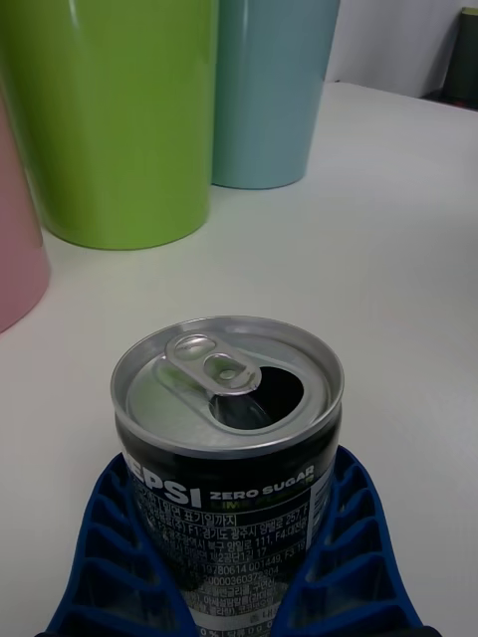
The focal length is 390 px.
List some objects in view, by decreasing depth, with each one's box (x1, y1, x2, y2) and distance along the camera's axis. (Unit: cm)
- light blue bin: [213, 0, 340, 189], 32.4 cm
- green bin: [0, 0, 218, 249], 23.7 cm

